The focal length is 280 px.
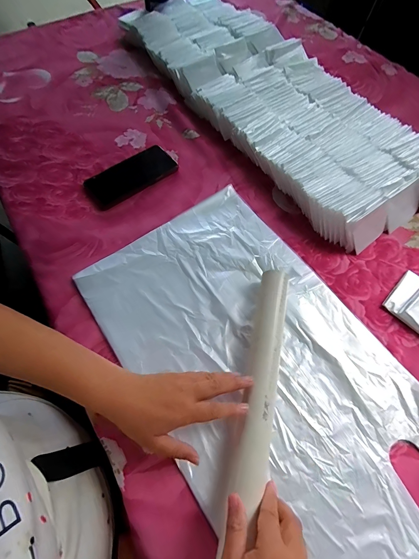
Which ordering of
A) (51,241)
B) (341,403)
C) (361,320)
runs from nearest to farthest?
(341,403), (361,320), (51,241)

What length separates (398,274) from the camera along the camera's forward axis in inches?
17.73

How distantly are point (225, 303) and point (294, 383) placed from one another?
14.2 centimetres

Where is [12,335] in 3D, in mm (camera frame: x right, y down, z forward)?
(-206, 59, 298)

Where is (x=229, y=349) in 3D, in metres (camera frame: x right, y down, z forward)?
(0.027, 0.097, 0.394)

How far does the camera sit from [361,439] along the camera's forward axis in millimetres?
346

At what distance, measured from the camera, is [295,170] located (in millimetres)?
482

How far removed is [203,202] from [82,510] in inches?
17.89

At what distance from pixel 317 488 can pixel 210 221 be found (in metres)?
0.391

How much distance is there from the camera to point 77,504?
0.323m

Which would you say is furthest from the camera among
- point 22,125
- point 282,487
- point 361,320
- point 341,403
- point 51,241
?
point 22,125

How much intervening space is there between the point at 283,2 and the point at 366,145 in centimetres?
57.6

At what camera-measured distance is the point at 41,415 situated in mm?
376

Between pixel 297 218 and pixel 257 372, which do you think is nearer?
pixel 257 372

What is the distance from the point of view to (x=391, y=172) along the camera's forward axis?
0.475 meters

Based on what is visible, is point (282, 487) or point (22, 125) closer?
point (282, 487)

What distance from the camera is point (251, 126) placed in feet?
1.732

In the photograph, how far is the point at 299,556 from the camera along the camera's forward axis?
9.87 inches

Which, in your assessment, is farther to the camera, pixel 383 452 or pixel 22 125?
pixel 22 125

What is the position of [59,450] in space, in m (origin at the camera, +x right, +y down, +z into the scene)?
(-0.179, 0.204, 0.341)

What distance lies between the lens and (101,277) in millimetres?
433

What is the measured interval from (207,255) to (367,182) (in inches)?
11.30

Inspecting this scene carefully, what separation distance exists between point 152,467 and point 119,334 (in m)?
0.169
